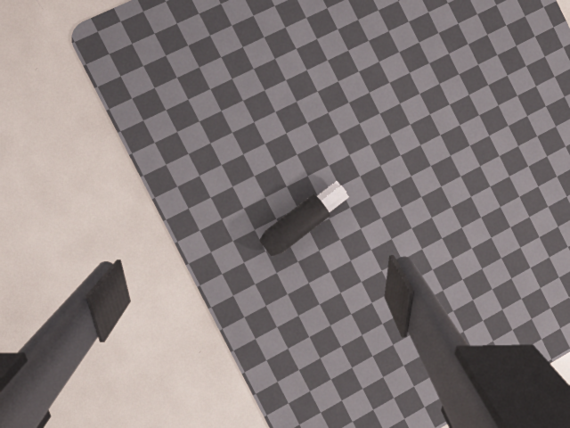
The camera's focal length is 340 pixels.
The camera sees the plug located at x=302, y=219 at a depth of 7.5 inches.
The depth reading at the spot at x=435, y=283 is 8.3 inches.
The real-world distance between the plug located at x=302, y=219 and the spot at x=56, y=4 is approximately 7.4 inches.
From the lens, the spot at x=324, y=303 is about 8.1 inches away.
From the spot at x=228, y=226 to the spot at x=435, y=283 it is 5.2 inches.
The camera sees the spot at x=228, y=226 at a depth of 7.9 inches.
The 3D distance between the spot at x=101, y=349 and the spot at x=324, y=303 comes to 5.2 inches.
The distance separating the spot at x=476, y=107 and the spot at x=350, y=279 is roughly 5.3 inches.
